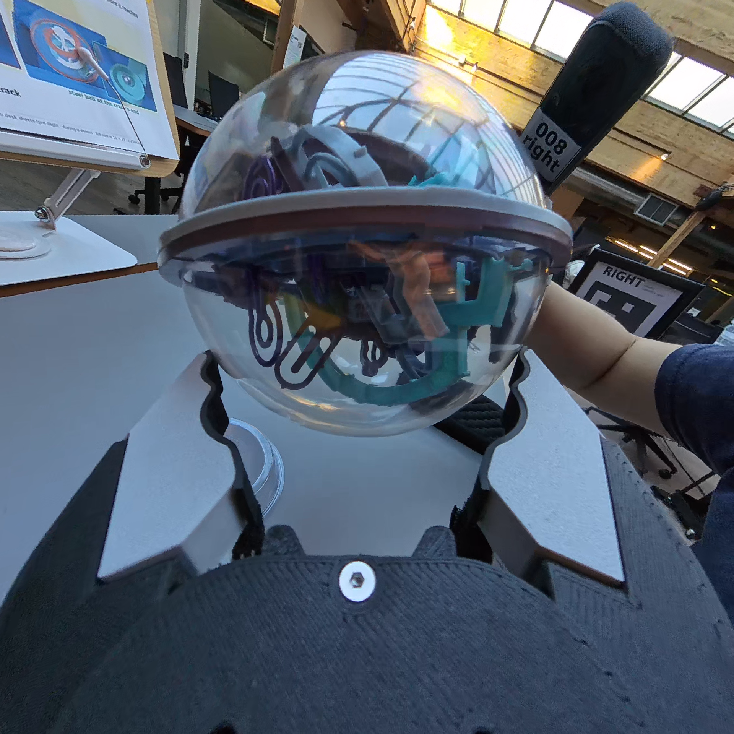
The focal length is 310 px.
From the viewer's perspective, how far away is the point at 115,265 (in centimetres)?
41.2

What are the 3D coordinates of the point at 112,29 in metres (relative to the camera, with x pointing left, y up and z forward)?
(0.265, 0.352, 0.320)

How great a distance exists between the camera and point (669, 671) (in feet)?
0.14

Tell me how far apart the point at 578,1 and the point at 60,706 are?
5.02m

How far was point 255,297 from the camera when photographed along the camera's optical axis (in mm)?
86

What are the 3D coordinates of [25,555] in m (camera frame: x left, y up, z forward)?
(0.191, -0.105, 0.172)

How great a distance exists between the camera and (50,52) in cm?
28.2

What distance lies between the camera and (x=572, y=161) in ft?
0.68

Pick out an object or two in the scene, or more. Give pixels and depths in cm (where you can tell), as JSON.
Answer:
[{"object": "maze ball", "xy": [357, 206], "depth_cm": 6.4}, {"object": "grey table", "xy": [79, 357], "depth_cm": 28.5}, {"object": "clear round stand", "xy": [258, 465]}, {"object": "instruction sheet", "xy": [79, 71], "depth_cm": 30.3}]

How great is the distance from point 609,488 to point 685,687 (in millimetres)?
33

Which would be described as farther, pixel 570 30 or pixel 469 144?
pixel 570 30

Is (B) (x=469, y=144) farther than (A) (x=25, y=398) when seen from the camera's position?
No

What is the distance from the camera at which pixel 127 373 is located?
0.29 metres

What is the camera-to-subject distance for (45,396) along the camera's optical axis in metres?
0.24

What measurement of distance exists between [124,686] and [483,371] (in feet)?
0.34

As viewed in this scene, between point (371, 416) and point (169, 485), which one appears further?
point (371, 416)

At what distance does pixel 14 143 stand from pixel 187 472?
37.8cm

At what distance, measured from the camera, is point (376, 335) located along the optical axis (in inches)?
3.41
